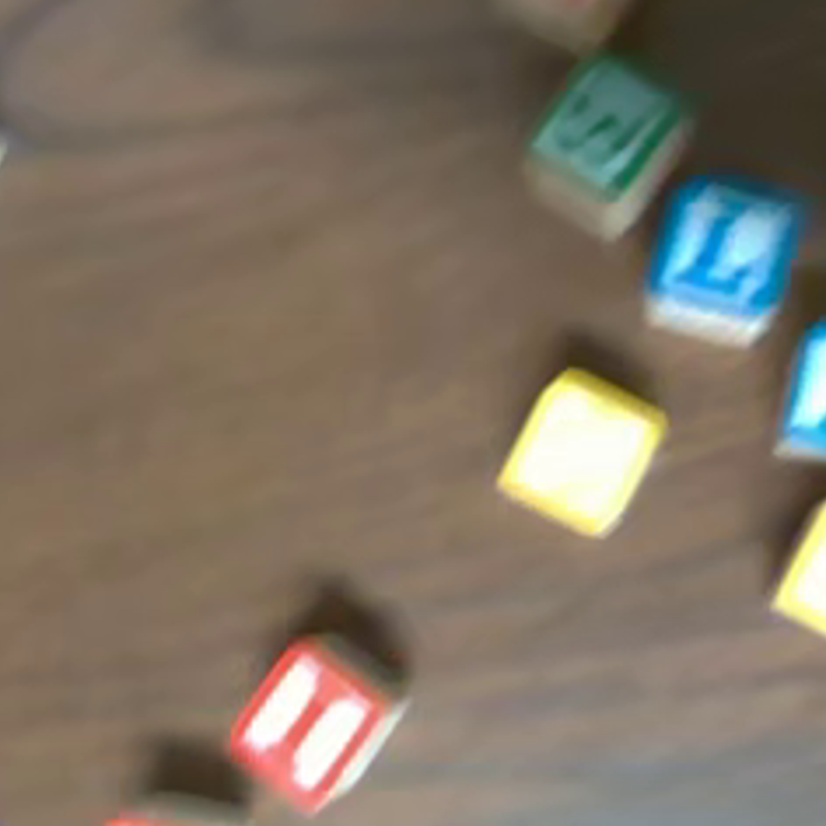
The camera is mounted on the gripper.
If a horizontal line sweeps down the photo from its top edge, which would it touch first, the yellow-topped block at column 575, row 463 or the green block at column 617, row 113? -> The green block.
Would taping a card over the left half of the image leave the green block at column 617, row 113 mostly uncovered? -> Yes.
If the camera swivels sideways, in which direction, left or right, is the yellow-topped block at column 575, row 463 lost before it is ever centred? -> Left.
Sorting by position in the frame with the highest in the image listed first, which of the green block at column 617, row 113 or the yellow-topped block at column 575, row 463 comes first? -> The green block.
